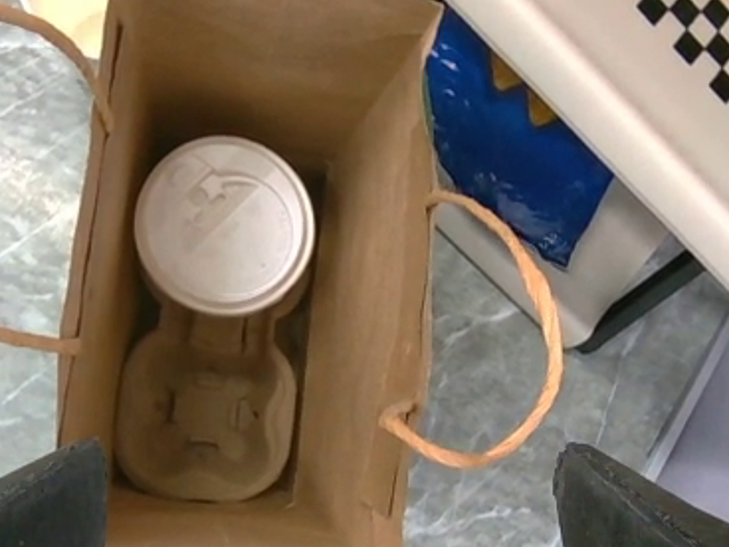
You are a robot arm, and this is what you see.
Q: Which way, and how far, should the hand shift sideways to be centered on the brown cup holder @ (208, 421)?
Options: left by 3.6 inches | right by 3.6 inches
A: left by 3.6 inches
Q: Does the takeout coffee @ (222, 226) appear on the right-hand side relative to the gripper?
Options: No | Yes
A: No
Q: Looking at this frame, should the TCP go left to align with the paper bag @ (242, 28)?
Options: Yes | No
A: Yes
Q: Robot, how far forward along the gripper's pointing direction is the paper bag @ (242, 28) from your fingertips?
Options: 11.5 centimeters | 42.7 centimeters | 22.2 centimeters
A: 22.2 centimeters
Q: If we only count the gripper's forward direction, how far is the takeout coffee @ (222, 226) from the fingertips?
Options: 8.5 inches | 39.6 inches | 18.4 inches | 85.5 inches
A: 8.5 inches
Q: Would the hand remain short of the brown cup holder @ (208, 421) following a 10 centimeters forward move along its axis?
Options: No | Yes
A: Yes
